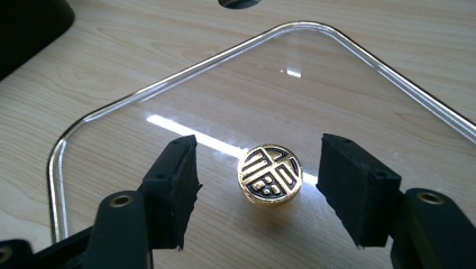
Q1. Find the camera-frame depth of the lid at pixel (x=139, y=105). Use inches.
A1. 8 in

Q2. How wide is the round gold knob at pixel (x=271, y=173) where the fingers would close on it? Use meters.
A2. 0.03 m

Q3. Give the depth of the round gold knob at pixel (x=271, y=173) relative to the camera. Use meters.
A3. 0.12 m

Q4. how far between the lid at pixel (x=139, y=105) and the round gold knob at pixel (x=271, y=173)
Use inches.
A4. 5 in

